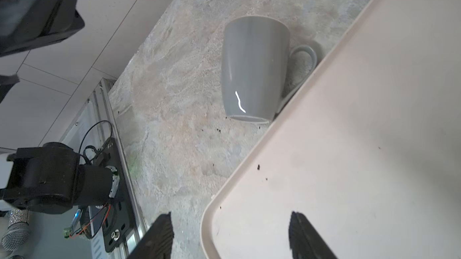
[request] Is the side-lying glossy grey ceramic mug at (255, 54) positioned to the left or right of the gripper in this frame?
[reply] Right
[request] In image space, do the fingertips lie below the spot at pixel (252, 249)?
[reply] No
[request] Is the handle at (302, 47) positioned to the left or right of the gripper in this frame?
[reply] Right
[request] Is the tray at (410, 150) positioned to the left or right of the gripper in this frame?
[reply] Right
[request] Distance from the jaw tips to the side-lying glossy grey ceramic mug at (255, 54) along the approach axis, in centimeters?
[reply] About 17.3 centimeters
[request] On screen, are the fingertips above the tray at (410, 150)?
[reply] No
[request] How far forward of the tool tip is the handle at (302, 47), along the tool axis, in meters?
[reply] About 0.218 meters
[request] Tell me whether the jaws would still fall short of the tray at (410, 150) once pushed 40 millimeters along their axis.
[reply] Yes
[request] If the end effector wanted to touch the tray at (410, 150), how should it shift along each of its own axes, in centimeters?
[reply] 15.7 centimeters right, 3.5 centimeters down, 8.9 centimeters forward
